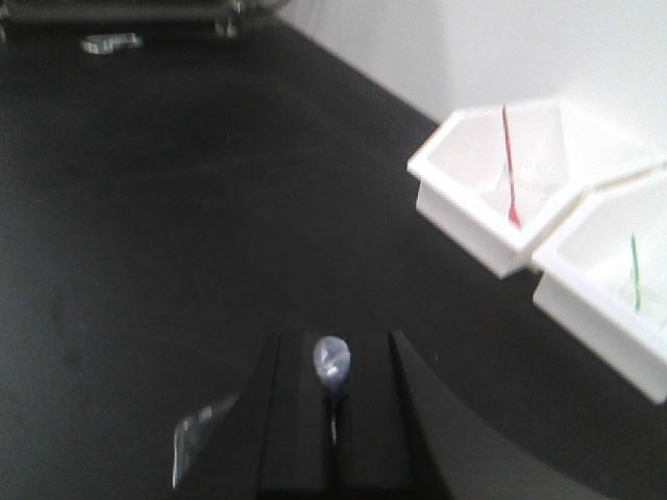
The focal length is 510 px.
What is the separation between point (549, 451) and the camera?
392 mm

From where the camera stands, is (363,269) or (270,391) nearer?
(270,391)

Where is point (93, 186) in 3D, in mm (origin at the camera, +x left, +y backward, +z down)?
(248, -534, -48)

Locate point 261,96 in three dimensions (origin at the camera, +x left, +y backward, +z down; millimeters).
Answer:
(116, -825, -220)

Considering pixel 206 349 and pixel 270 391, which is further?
pixel 206 349

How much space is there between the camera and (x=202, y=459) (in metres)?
0.073

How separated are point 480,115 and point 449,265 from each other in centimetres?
17.2

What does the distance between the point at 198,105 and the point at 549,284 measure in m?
0.523

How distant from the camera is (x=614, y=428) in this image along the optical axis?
1.381ft

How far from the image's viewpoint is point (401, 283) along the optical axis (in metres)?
0.518

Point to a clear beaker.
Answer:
[192, 443]

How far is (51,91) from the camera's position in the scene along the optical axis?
0.672m

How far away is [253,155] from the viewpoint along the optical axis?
0.666 metres

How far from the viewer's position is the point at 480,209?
51.3cm

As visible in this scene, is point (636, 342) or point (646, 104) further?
point (646, 104)

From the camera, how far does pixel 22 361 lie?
0.358 metres

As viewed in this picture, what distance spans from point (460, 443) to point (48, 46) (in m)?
0.901

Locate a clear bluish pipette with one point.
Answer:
(331, 360)

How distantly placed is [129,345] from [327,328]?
159 mm
